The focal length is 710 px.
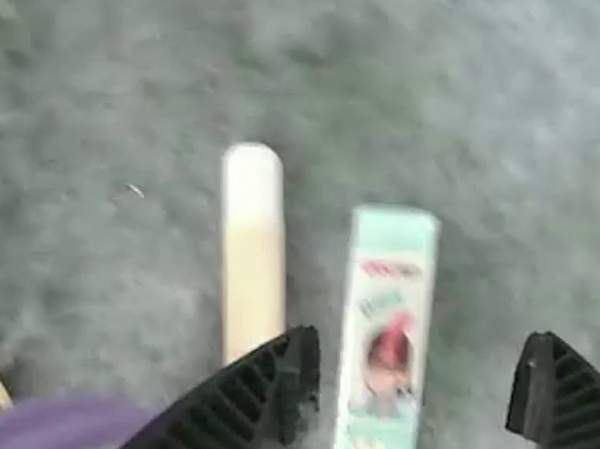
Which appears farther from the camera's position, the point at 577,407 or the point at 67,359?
the point at 67,359

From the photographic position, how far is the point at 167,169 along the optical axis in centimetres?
16.1

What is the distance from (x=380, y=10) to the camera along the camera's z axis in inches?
6.09

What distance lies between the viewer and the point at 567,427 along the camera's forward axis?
3.93 inches

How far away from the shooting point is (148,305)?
162 mm

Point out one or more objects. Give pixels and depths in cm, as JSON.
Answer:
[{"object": "cream-capped pale blue pen", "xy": [252, 252], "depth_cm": 15.3}, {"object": "mint-green eraser", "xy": [382, 354], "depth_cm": 14.4}]

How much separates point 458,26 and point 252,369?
0.086 meters

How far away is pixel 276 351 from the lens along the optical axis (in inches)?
5.02

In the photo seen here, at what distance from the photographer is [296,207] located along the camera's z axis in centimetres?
15.8

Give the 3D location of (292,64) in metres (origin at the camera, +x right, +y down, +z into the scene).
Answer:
(-0.002, -0.035, 0.157)

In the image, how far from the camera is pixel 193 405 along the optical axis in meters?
0.109

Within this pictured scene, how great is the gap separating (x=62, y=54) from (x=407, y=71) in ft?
0.247

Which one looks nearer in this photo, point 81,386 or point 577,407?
point 577,407

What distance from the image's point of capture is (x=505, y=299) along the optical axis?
153 mm

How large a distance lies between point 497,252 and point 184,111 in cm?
7.5

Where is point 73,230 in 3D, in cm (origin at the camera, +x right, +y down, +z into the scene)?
(-4.9, 0.1, 16.4)

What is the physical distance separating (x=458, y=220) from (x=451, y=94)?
28 millimetres
